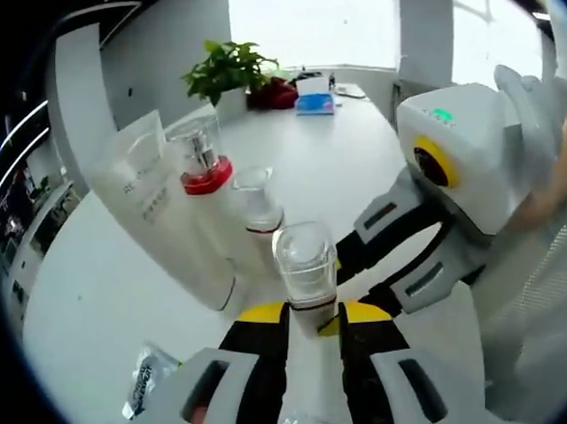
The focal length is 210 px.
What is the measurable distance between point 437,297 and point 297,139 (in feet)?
1.55

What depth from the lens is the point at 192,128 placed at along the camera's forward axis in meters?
0.12

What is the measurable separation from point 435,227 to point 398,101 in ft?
6.33

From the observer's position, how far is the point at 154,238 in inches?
3.79

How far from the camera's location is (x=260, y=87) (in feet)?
2.52

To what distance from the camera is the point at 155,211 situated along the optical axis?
0.10 m

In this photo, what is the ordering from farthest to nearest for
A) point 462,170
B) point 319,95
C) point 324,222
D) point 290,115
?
point 290,115
point 319,95
point 324,222
point 462,170

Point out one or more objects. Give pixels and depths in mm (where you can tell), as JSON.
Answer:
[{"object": "crumpled sachet", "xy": [148, 381]}, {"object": "big white table", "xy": [365, 181], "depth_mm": 321}, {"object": "potted plant", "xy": [231, 70], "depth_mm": 599}, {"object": "blue tissue box", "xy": [314, 103], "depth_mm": 622}]

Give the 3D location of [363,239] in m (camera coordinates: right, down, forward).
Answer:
(0.055, 0.019, 0.133)

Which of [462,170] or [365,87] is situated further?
[365,87]

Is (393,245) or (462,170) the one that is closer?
(462,170)

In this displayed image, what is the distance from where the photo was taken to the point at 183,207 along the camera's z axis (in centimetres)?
12.0

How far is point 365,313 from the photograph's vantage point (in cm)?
8.6

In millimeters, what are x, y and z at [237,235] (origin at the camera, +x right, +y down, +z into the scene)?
(-38, 19, 167)

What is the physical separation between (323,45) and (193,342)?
7.421ft

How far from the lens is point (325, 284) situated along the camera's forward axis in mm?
96

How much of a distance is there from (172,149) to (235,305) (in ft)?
0.48

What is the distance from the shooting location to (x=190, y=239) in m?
0.12
